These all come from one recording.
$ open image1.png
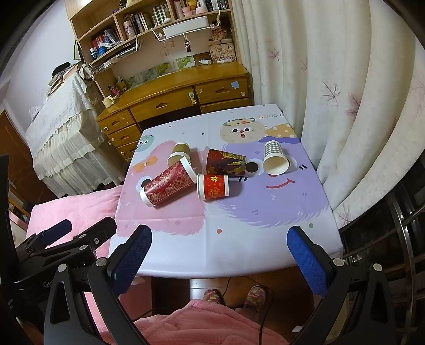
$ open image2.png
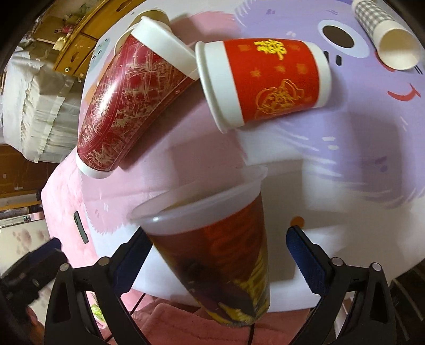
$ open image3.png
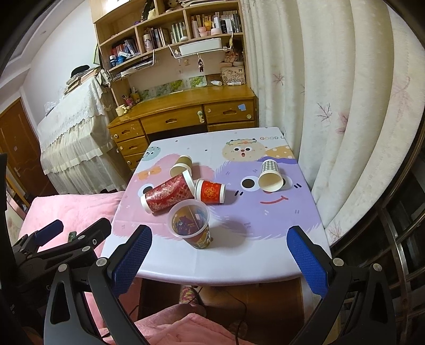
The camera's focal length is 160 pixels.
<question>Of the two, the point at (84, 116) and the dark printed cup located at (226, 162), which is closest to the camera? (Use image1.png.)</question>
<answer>the dark printed cup located at (226, 162)</answer>
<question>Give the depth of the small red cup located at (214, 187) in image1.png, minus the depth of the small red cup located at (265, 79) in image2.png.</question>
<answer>364 millimeters</answer>
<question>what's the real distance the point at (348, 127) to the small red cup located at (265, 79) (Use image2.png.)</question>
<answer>105 millimeters</answer>
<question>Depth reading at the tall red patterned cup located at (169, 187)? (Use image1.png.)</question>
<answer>466 millimeters</answer>
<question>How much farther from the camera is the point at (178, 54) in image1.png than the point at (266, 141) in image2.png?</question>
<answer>1088 millimeters</answer>
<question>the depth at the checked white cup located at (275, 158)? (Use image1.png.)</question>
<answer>498 millimeters</answer>
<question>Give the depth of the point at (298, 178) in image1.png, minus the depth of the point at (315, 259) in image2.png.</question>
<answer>405 millimeters</answer>
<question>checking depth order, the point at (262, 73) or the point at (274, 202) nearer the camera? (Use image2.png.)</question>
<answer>the point at (262, 73)</answer>
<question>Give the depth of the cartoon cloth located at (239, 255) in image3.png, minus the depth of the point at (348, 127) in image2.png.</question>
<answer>290 millimeters</answer>
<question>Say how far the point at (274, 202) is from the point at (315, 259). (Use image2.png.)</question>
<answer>76 millimeters</answer>
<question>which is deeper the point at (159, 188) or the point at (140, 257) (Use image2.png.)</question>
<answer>the point at (159, 188)</answer>
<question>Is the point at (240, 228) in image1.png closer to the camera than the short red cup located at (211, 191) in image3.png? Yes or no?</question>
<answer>yes</answer>
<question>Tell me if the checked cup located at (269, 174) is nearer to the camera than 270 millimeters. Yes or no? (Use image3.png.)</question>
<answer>no</answer>
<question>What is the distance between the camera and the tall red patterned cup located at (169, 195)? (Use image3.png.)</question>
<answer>504 millimeters</answer>
